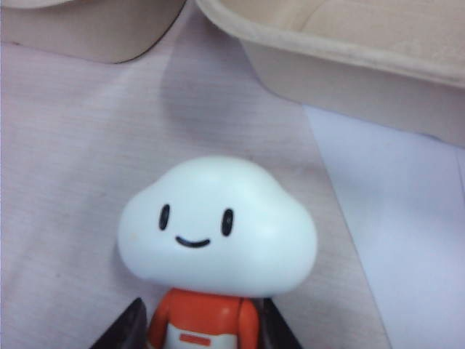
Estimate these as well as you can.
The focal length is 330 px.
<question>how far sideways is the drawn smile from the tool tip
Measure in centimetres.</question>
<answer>left: 0.2 cm</answer>
